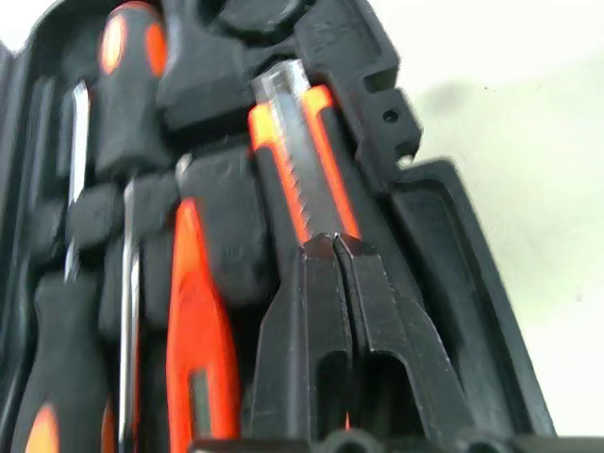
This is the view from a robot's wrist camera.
**Check which of the spot at (41, 355) and the spot at (84, 77) is farther from the camera.
A. the spot at (84, 77)
B. the spot at (41, 355)**
A.

**What's the depth to the spot at (600, 123)?
A. 5 in
B. 2 in**
A.

**The spot at (190, 168) closer than 10 in to the lens?
A. Yes
B. No**
A.

**how far is the spot at (600, 123) from the spot at (344, 174) in real life
A. 30 in
B. 3 in
C. 14 in
D. 7 in**
B.

**Report the depth value at the spot at (127, 113).
A. 5 in
B. 2 in
C. 9 in
D. 3 in**
A.

**distance from camera to the spot at (143, 244)?
A. 4 in
B. 2 in
C. 10 in**
A.

**how about the spot at (344, 174), is it farther than 8 in from the camera
A. Yes
B. No**
B.

